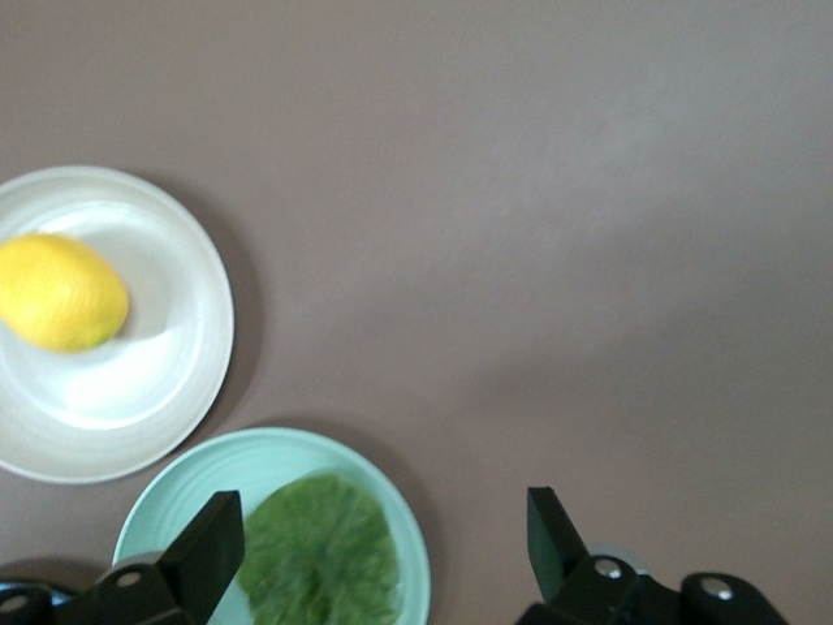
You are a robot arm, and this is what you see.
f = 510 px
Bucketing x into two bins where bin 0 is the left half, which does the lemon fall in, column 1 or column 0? column 0
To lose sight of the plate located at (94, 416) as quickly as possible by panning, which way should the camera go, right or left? right
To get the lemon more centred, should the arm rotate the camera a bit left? yes
